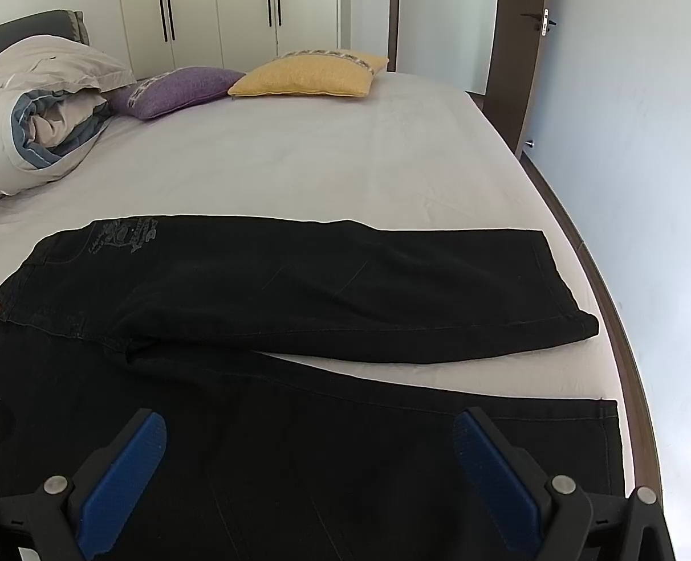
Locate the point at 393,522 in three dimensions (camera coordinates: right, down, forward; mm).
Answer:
(36, 162, 199)

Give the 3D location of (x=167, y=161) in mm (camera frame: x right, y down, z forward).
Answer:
(-352, -250, 628)

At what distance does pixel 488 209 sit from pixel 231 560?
1.700 feet

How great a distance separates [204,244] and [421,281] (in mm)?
236

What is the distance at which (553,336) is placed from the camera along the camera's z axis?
30.7 centimetres

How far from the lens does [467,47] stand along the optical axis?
104.78 inches

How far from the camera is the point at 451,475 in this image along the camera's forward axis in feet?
0.727

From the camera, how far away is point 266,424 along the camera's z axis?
241mm

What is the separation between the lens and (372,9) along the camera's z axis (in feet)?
6.453

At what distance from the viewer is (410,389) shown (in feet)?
0.882

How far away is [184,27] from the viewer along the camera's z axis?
170.6cm

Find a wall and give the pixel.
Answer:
[678,199]

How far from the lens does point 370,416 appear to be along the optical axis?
0.248 meters

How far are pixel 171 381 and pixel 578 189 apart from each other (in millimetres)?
1648

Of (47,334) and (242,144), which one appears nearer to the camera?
(47,334)

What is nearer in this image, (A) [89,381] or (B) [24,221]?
(A) [89,381]

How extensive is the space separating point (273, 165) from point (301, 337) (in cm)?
38.8

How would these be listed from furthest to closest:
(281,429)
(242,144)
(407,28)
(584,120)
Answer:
(407,28) → (584,120) → (242,144) → (281,429)
